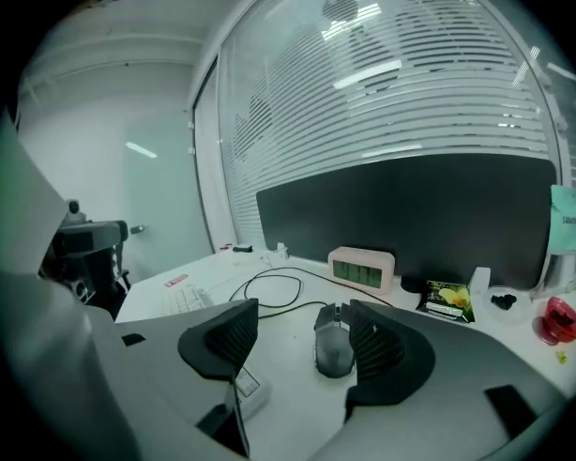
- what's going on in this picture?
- a two-fingered gripper is reaching over a desk with a computer mouse, a digital clock, a snack packet and some cables, with a dark divider and slatted glass behind.
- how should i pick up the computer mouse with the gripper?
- close the fingers gently on its left and right sides and lift it without tugging on any cable.
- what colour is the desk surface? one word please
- white
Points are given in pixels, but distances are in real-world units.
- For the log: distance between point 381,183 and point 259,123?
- roughly 55.6 cm
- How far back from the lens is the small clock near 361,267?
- roughly 24.8 cm
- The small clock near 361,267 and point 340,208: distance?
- roughly 13.6 cm
